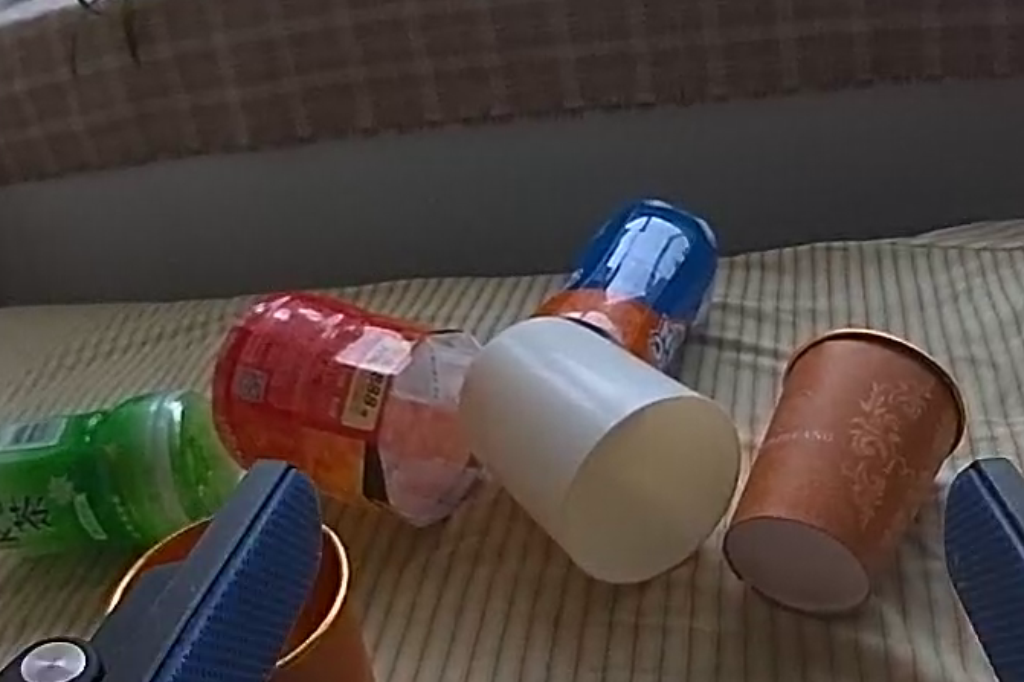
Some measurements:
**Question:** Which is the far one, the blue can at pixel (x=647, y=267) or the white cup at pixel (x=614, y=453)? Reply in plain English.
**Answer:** Comparing how far the blue can at pixel (x=647, y=267) and the white cup at pixel (x=614, y=453) are from the camera, the farther is the blue can.

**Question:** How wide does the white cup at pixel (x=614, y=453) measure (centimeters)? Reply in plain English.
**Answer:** The true width of the white cup at pixel (x=614, y=453) is 6.5 centimeters.

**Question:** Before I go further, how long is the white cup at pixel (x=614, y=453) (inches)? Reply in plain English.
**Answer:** The estimated length of the white cup at pixel (x=614, y=453) is 4.2 inches.

